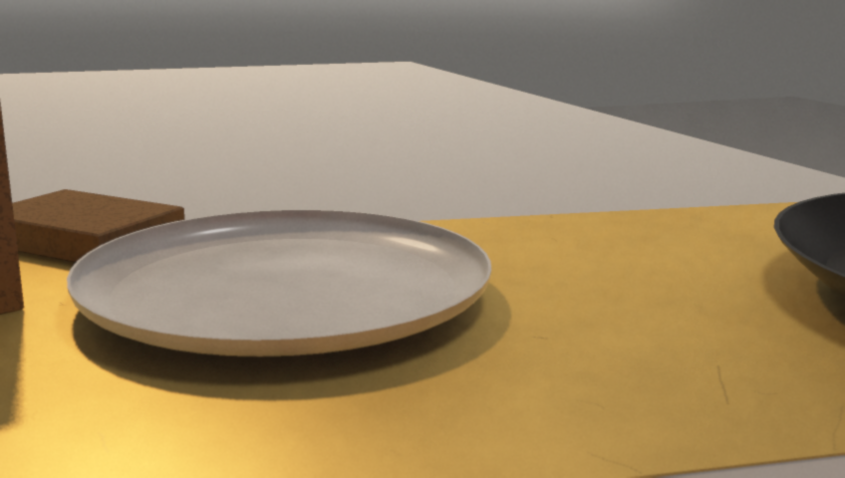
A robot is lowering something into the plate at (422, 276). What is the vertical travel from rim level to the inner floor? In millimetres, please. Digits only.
10
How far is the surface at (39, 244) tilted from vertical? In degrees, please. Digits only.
0
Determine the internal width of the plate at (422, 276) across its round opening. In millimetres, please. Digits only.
150
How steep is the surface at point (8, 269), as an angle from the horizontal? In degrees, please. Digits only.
90
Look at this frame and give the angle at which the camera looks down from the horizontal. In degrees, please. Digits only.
16
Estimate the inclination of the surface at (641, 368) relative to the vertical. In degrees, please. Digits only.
90
